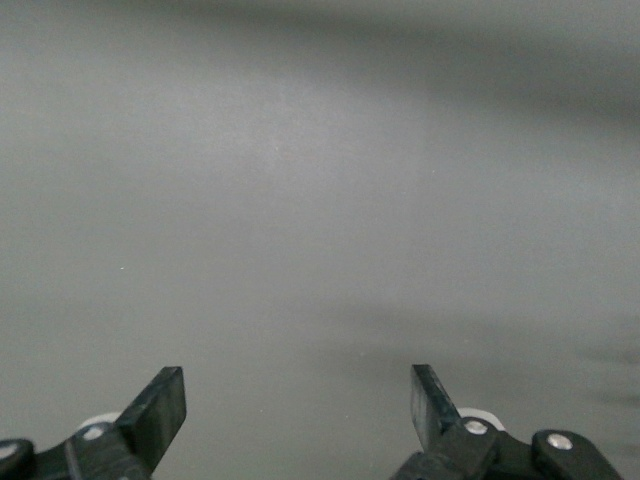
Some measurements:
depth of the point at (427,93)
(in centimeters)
Around 54.3 cm.
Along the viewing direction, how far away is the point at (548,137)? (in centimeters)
The point at (548,137) sits about 54.1 cm away.
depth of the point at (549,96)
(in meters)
Roughly 0.535 m from the viewpoint.
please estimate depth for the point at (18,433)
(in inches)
It's 24.6 in away.
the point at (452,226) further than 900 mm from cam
No.
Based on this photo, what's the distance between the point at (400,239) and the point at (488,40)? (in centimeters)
That's roughly 30.1 cm.
